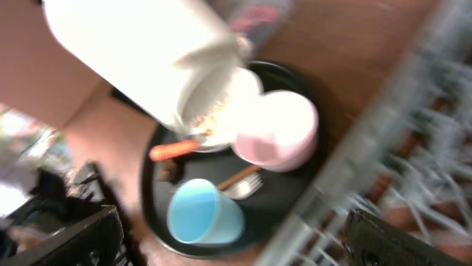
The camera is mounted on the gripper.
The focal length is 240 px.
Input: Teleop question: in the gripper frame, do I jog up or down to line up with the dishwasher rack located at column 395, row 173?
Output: down
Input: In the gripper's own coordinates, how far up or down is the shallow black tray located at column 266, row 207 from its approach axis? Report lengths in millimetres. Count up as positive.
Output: -164
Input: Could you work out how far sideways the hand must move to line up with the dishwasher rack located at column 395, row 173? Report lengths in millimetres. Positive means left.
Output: -179
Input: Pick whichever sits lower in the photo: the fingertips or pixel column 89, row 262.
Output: pixel column 89, row 262
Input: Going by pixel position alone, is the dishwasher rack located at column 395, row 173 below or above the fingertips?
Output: above
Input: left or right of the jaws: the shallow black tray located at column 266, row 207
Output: right
